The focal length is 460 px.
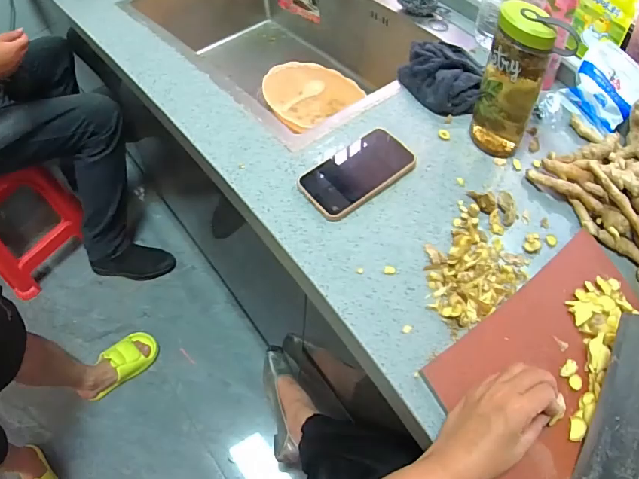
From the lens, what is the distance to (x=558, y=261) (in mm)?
509

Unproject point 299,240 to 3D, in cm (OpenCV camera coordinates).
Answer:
(-2.3, 0.1, 51.7)

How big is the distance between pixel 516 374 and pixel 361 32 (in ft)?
2.474

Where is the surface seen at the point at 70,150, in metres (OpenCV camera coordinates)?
(-0.614, -0.234, 1.024)

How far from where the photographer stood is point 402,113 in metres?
0.631

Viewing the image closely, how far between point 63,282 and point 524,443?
1.372 meters

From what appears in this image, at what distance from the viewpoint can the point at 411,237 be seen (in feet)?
1.721

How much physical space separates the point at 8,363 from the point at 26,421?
552 millimetres

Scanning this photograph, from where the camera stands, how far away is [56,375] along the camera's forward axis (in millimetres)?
974

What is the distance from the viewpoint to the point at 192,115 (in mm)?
622

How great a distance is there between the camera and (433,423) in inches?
16.52

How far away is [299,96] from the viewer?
92.4 cm

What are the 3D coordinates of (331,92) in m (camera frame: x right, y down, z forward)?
(0.038, -0.297, 0.921)

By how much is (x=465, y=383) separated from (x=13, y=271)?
1.325 metres

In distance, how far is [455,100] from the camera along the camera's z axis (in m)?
0.612

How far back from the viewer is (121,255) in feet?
4.199
